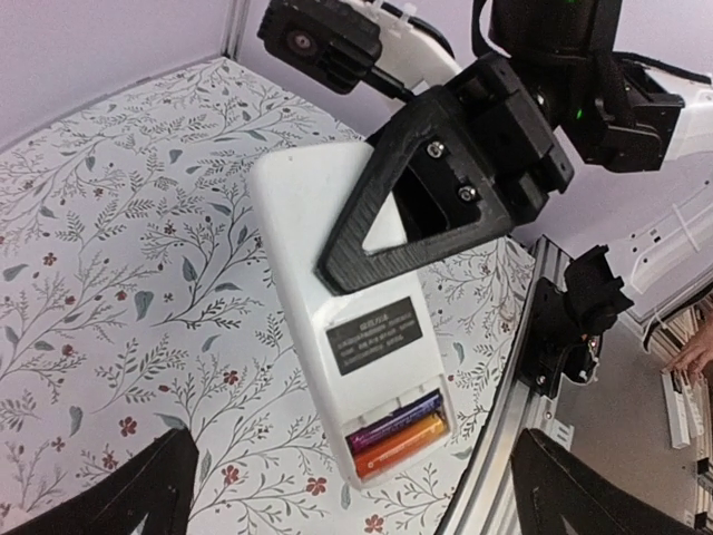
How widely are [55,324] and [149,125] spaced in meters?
0.326

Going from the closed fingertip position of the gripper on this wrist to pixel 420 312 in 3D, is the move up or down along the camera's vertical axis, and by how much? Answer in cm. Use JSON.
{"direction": "up", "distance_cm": 3.3}

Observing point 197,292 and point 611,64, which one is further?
point 197,292

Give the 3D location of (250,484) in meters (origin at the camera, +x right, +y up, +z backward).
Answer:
(-0.086, -0.185, -0.271)

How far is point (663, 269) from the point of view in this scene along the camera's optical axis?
309 millimetres

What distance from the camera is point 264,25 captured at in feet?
0.485

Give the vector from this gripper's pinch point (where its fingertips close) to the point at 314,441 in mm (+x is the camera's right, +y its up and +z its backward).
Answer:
(-35, -108, -220)

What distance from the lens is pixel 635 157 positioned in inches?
7.17

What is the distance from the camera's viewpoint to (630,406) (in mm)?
458

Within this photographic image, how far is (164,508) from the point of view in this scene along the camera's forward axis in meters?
0.076

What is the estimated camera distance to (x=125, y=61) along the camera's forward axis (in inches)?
19.95

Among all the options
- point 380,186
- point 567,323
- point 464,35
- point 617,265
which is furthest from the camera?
point 464,35

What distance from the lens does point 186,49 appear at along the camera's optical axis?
2.004 ft

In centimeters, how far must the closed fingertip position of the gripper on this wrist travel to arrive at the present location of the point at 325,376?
3.7

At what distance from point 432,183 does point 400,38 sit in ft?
0.227

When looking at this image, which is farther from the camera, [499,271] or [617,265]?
[499,271]

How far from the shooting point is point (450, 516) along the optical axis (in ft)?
0.989

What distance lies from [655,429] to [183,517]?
0.690 meters

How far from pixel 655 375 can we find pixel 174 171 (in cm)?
85.3

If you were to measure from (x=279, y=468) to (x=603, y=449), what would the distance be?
0.424m

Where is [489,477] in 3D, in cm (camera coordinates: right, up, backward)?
(14.3, -22.5, -33.6)

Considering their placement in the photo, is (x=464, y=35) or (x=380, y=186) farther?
(x=464, y=35)

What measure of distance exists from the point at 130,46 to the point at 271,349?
0.554 meters

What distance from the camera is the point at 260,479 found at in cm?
27.6

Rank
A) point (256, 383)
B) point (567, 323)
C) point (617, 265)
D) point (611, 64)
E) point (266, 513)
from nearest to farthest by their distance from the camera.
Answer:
point (611, 64)
point (266, 513)
point (256, 383)
point (617, 265)
point (567, 323)

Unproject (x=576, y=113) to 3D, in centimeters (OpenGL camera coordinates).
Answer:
(13.9, 9.2, -19.7)

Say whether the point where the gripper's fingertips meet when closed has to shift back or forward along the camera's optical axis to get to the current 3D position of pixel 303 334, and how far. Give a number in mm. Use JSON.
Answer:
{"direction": "forward", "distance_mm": 33}
